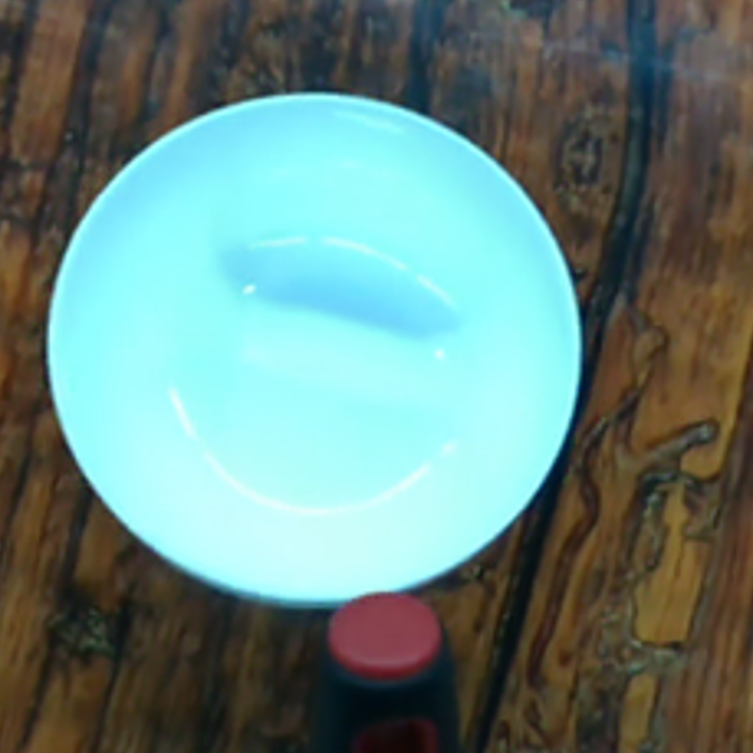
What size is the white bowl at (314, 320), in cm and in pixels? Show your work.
Real size ≈ 15.5 cm
Opposite edges: (50, 350), (580, 350)
Size in pixels = 580 - 50 = 530 px
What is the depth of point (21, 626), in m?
0.479
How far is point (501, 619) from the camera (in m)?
0.493
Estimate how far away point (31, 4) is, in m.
0.525
